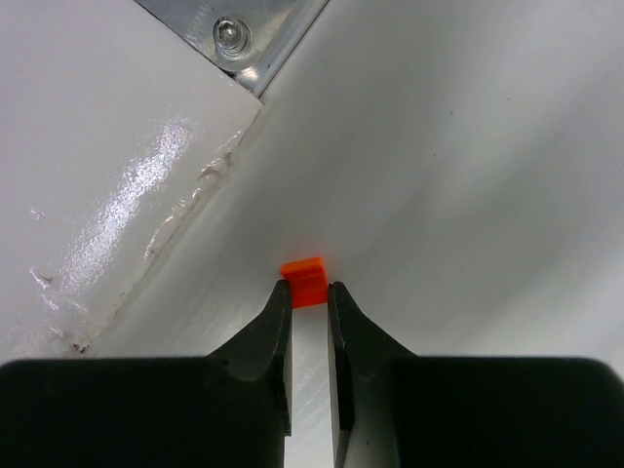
* **spatial distance the point at [429, 47] to the orange brick located at [305, 279]:** 3.6 inches
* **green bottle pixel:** not found
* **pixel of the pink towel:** not in view
* **metal plate pixel:** [268, 39]
